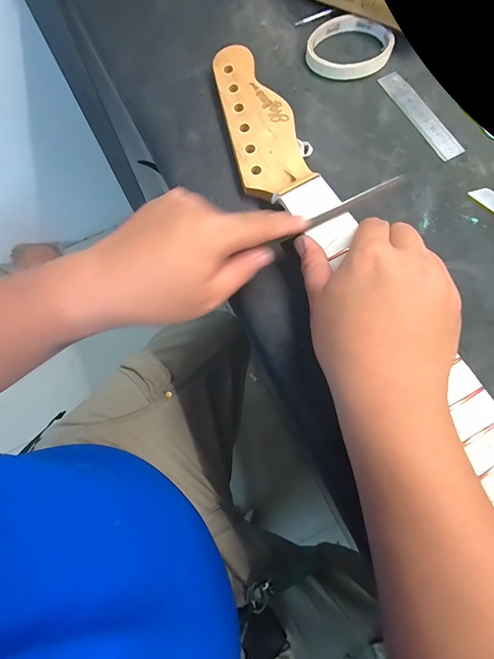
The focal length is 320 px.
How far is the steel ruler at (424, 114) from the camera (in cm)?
33.5
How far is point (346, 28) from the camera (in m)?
0.349
